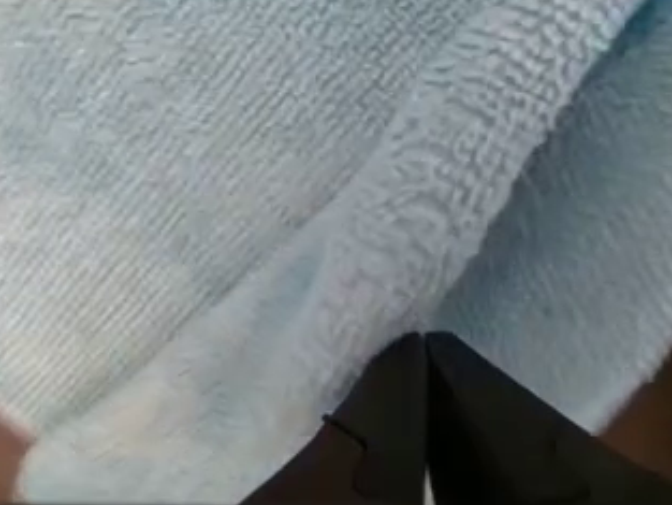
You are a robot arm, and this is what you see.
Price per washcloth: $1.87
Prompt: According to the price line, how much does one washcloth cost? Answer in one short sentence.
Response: One washcloth costs $1.87.

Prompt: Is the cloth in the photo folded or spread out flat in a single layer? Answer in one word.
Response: Folded

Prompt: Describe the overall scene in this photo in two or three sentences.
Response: A pale blue, textured cloth that looks like a towel fills most of the view. The black jaws of a gripper reach in from the bottom edge, and small patches of a brown surface show at the lower corners.

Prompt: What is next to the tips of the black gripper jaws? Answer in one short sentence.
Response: A pale blue cloth is next to the tips of the gripper jaws.

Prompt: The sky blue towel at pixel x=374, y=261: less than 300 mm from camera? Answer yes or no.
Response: yes

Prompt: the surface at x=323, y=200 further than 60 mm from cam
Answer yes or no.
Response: yes

